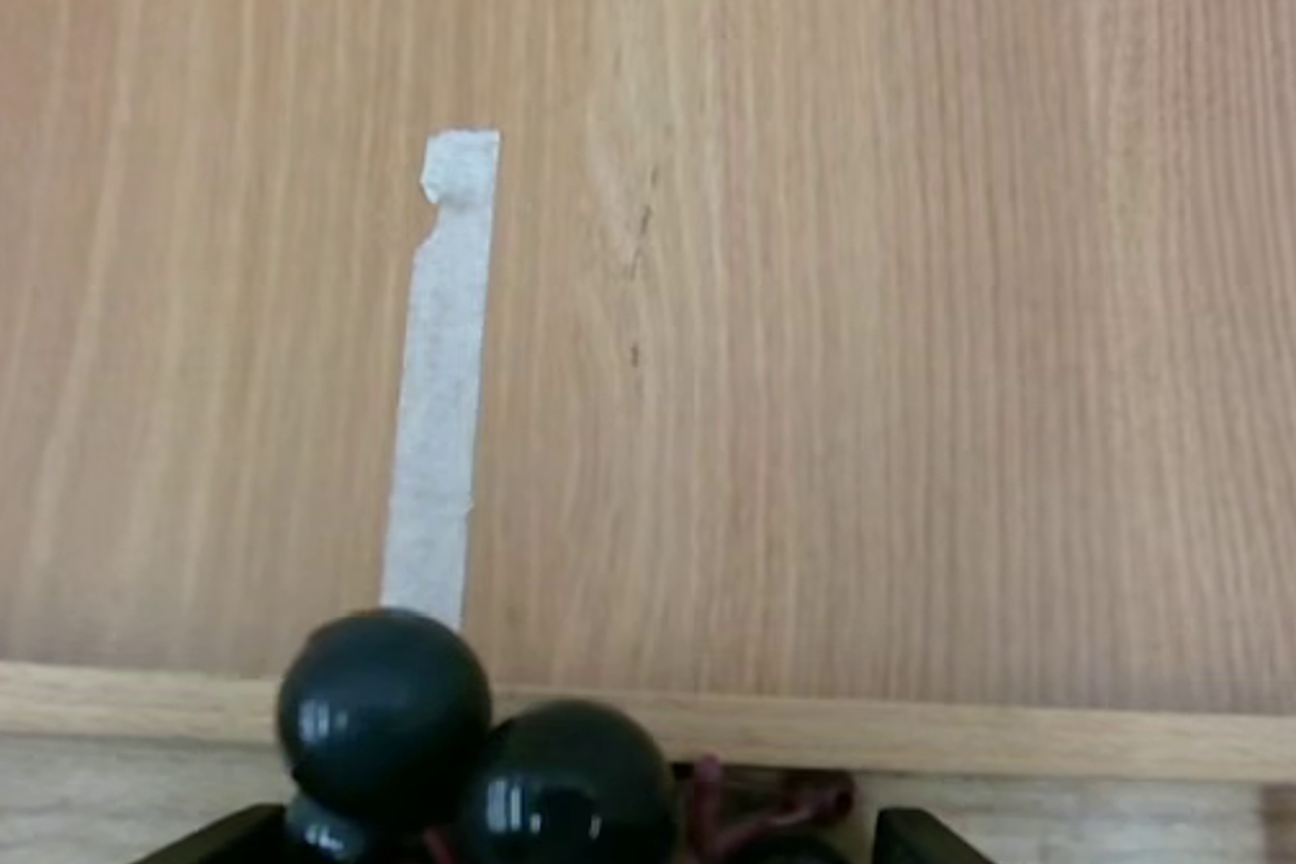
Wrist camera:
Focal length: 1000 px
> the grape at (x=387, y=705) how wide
Close to 1.8 centimetres.
